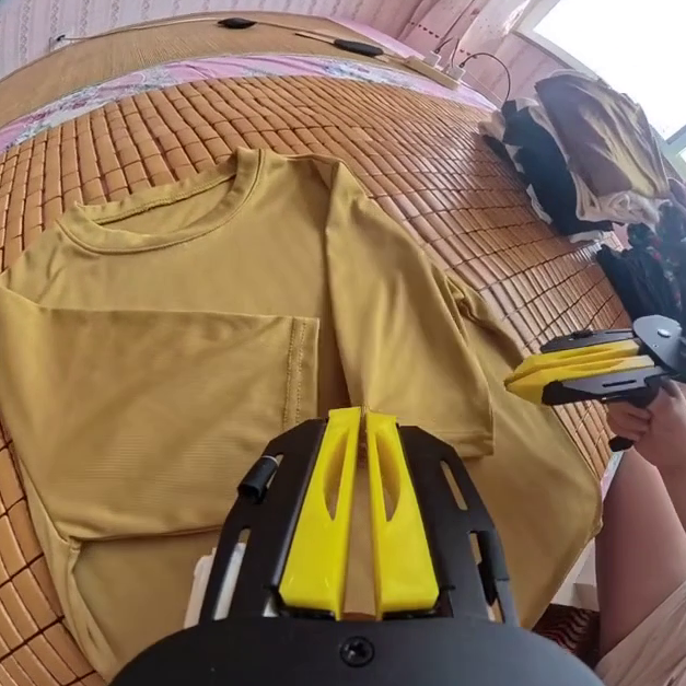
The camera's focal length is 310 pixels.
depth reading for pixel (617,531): 0.27 m
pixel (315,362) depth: 0.22 m
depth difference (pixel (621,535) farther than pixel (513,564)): 0.07 m
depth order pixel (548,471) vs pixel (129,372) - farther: pixel (548,471)
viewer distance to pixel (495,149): 0.56 m
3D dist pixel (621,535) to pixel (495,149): 0.75 m
